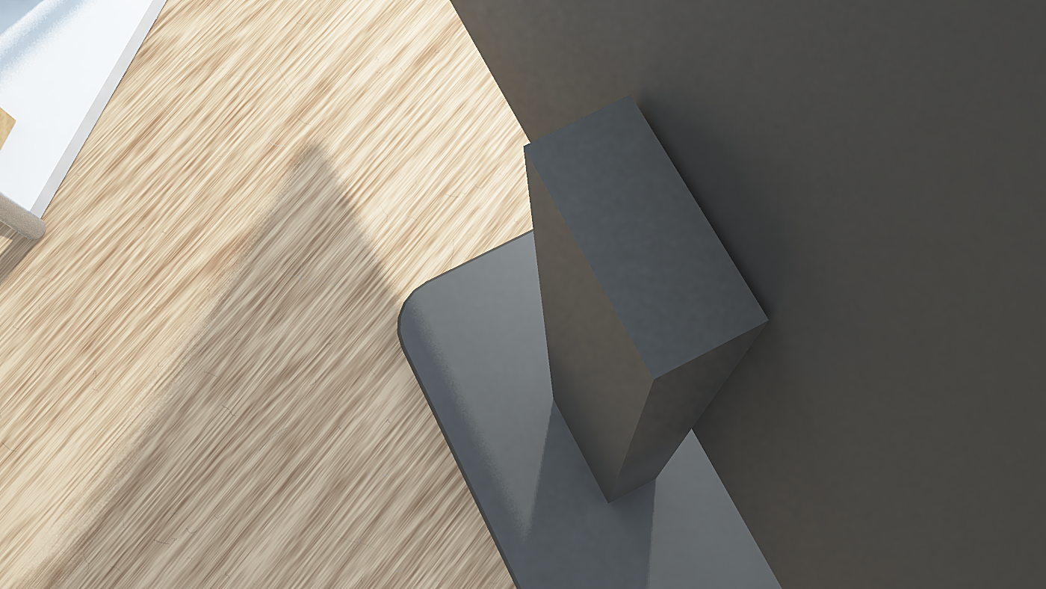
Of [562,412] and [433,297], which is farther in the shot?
[433,297]

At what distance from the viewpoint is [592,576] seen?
16.85 inches

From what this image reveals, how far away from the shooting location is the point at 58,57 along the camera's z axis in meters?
0.522

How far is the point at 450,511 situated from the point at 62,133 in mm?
290

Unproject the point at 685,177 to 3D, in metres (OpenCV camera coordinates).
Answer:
(0.033, -0.024, 0.194)

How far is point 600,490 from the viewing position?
0.439 m

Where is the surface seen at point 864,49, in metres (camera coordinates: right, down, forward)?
(0.039, -0.028, 0.110)

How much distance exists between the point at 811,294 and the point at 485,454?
0.997ft

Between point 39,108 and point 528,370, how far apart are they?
30.2 cm

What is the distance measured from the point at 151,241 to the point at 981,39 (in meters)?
0.474

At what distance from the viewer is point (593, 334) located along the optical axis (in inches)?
8.93

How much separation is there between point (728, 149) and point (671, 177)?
28mm

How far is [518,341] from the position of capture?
462 millimetres

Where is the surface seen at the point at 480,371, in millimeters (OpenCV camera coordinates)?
(-20, 37, 459)

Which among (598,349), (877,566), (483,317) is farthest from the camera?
(483,317)

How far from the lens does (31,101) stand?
515 mm

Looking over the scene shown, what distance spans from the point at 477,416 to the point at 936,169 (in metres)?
0.359

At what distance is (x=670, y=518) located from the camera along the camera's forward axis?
1.423ft

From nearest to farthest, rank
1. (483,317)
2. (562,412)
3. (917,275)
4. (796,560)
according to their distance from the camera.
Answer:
(917,275)
(796,560)
(562,412)
(483,317)

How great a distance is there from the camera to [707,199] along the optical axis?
18.8cm

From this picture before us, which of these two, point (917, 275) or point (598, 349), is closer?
point (917, 275)

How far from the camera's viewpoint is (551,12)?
0.233m

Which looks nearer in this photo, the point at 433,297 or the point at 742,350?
the point at 742,350
